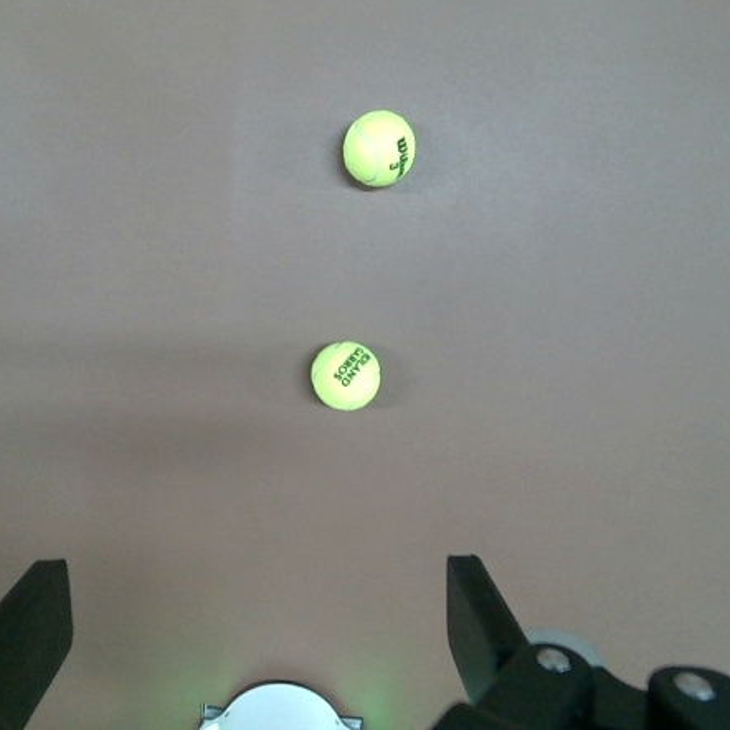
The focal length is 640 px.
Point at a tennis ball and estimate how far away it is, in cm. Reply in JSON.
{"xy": [380, 139], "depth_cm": 57.7}
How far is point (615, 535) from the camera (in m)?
0.696
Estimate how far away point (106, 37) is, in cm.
62.2
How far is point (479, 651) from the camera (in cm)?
12.2
